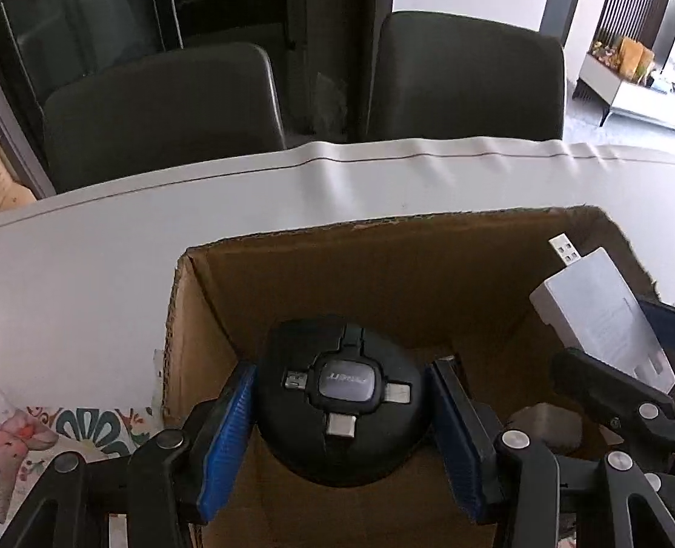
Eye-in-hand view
From where this photo was taken, how far away is the spot at x=516, y=54 in cm?
53.7 centimeters
What's the depth of the spot at x=379, y=186 in this frame in cm?
40.7 centimeters
What's the distance from my viewpoint to the spot at x=291, y=198 in cm?
39.6 centimeters
Is the spot at x=85, y=71 located more distant from the camera compared to the spot at x=637, y=349? Return a boolean.
True
Depth reading at the spot at x=363, y=42 in cm?
117.4 centimeters
Report the point-to-point distance between the spot at x=379, y=186 and the spot at x=516, y=54. I need it in cm.
43.3 centimeters
Tell me how far into the scene the spot at x=305, y=67 sits, measured from the camera. I need it in cm.
135.8 centimeters
